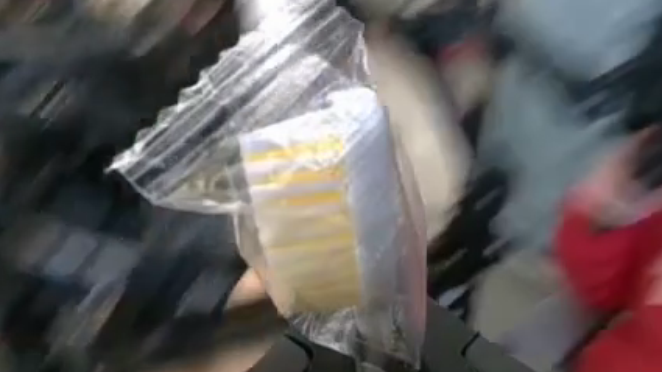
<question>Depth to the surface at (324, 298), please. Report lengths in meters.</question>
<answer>0.074</answer>
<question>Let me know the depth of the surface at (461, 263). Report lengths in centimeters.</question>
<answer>75.7</answer>
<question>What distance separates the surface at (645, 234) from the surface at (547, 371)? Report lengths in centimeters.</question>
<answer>23.7</answer>
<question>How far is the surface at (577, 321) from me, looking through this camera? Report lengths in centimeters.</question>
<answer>82.0</answer>
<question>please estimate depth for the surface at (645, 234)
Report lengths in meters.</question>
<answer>0.676</answer>
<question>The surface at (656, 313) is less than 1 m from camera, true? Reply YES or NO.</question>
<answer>YES</answer>
